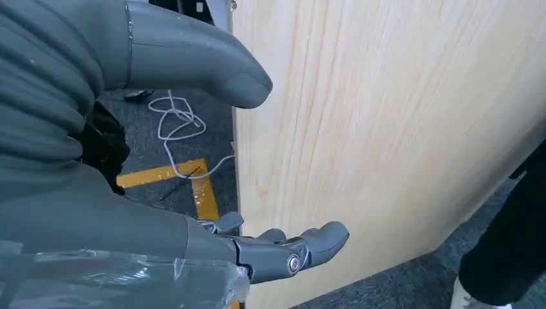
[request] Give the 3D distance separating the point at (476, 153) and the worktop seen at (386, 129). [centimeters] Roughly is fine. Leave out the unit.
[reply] 24
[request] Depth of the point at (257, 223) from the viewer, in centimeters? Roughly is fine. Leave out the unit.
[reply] 36
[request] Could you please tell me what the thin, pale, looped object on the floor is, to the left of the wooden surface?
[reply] A white cable
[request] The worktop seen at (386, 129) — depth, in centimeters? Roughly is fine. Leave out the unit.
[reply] 33
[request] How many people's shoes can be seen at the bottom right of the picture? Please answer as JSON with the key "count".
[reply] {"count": 1}
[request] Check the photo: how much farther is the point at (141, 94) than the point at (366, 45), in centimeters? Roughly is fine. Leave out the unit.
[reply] 97
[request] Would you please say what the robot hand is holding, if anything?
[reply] It isn't holding anything
